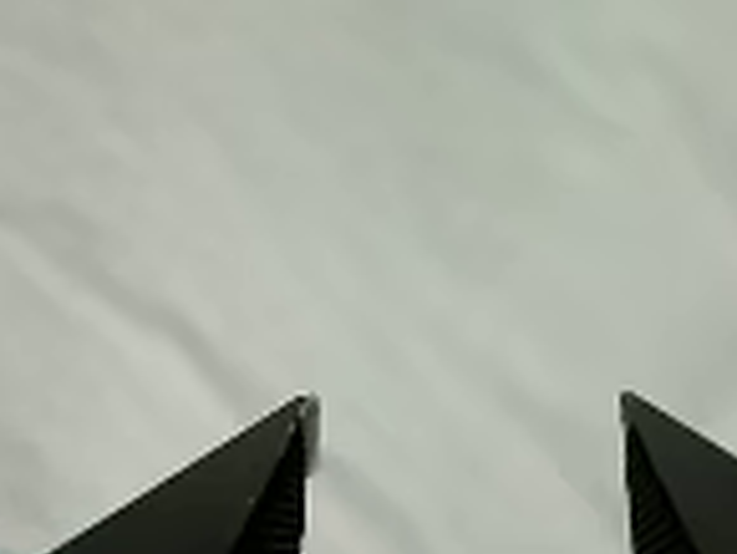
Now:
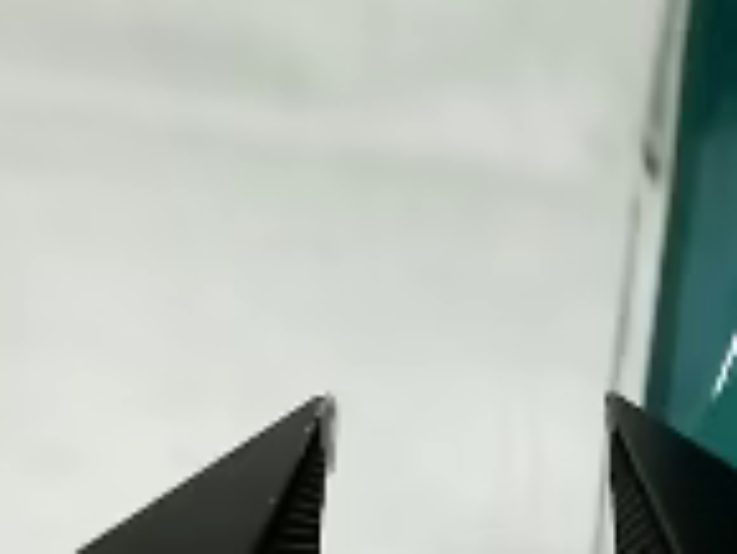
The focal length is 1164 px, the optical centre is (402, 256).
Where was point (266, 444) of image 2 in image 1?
on the gripper
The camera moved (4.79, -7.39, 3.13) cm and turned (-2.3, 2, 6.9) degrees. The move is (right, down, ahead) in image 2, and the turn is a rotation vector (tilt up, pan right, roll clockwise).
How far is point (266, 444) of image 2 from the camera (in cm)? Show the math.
Same point in image 1: it moves with the camera, so can't triangulate
Depth by eye ~ 14.8 cm
